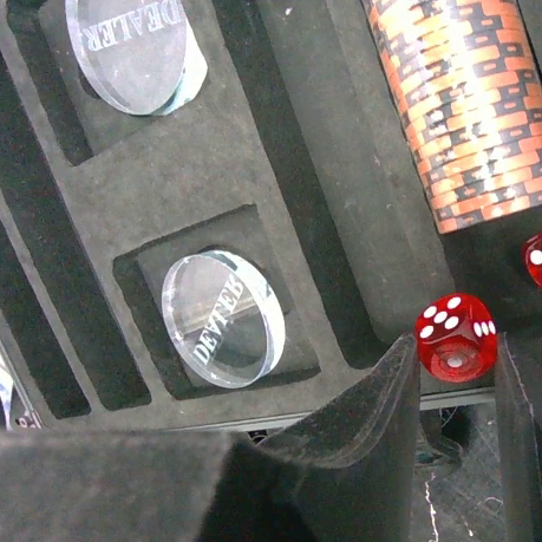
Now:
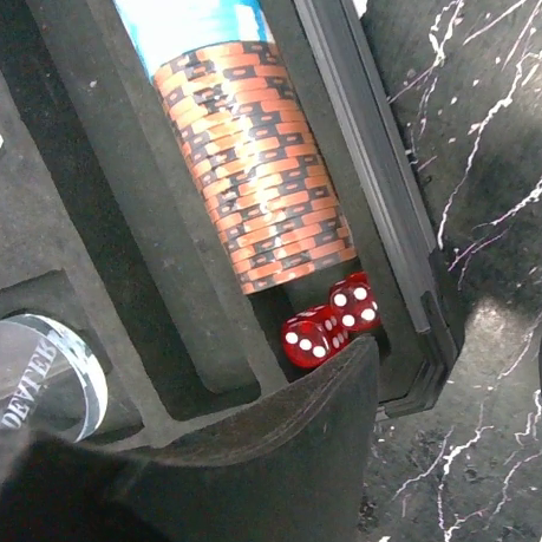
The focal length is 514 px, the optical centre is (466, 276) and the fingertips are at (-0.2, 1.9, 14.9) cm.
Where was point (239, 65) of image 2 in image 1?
out of view
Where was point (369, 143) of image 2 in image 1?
out of view
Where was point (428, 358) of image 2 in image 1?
out of view
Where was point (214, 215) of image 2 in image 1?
[418, 140]
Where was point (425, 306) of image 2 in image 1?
out of view
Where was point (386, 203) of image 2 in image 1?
out of view
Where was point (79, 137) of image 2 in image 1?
[273, 69]
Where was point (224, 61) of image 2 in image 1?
out of view
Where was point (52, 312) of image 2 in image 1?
[239, 249]
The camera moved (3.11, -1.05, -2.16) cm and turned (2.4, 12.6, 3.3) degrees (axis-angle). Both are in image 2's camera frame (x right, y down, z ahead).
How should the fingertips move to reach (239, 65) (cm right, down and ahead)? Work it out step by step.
In image 1: out of view, so can't triangulate
Depth by eye ≈ 14.2 cm
Right of the camera = (x - centre x) * depth / focal length = (239 - 466) * 14.2 / 514 = -6.3 cm
Down from the camera = (y - centre y) * depth / focal length = (65 - 276) * 14.2 / 514 = -5.8 cm
Offset = (right, down, depth) - fingertips = (-6.3, -5.8, 14.2) - (-0.2, 1.9, 14.9) = (-6.1, -7.7, -0.7) cm
Between the fingers? no
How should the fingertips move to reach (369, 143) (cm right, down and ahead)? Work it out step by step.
In image 1: out of view, so can't triangulate
Depth by eye ≈ 15.8 cm
Right of the camera = (x - centre x) * depth / focal length = (369 - 466) * 15.8 / 514 = -3.0 cm
Down from the camera = (y - centre y) * depth / focal length = (143 - 276) * 15.8 / 514 = -4.1 cm
Offset = (right, down, depth) - fingertips = (-3.0, -4.1, 15.8) - (-0.2, 1.9, 14.9) = (-2.8, -6.0, 0.9) cm
Between the fingers? no
